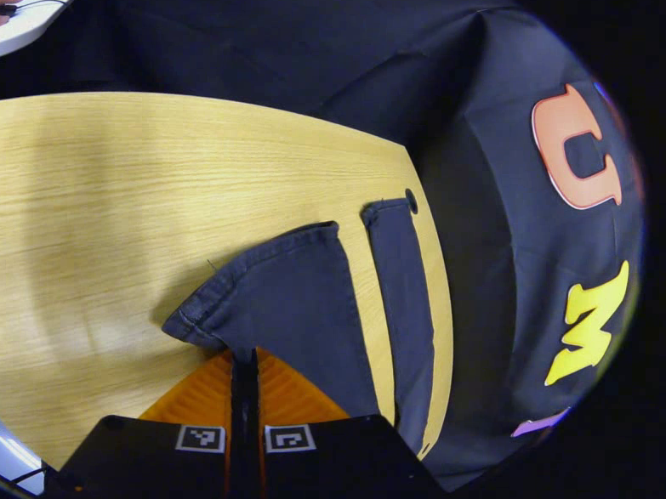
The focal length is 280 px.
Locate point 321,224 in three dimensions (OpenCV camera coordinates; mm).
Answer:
(-9, -25, 244)

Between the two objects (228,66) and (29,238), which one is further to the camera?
(228,66)

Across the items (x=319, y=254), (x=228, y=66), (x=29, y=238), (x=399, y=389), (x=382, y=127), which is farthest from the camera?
(x=382, y=127)

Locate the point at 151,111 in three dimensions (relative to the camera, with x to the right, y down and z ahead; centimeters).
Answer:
(-11.7, -11.2, 13.5)

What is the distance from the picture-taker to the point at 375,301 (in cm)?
31.2

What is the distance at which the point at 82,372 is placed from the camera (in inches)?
3.03

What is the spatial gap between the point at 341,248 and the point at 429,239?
37.9 cm

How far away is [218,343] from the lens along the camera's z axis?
0.138 m

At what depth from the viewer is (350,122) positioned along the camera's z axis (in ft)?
2.219

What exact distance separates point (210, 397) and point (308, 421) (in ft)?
0.135

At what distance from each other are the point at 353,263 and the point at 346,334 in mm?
86

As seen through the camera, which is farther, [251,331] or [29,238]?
[251,331]

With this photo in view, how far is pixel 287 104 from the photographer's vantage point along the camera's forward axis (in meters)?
0.623

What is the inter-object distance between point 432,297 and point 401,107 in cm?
49.9

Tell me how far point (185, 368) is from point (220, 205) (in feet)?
0.400

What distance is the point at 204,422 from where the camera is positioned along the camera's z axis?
69 mm

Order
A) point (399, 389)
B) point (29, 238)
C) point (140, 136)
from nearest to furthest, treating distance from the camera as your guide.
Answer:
point (29, 238) < point (140, 136) < point (399, 389)

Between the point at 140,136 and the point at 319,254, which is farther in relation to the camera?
the point at 319,254

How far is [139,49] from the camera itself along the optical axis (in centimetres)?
36.0

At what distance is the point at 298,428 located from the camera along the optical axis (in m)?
0.069

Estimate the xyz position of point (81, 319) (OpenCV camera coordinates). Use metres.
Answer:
(-0.116, 0.041, 0.085)

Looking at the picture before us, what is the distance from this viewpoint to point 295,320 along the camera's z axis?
195 millimetres

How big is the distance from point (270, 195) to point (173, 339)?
14.2cm
